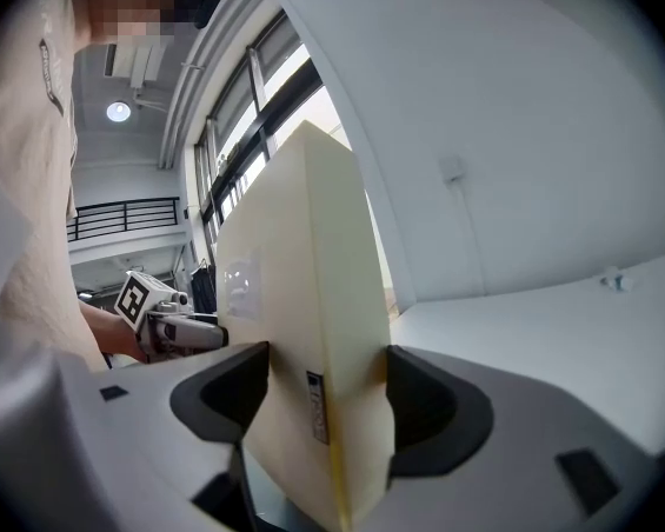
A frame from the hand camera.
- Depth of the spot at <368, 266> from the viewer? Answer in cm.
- 10.7 cm
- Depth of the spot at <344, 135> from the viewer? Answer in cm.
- 113.6 cm
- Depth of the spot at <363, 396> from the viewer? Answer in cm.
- 9.2 cm
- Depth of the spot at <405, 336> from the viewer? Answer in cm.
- 52.4 cm
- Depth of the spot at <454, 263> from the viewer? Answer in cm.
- 63.9 cm
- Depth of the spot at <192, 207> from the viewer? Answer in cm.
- 291.7 cm
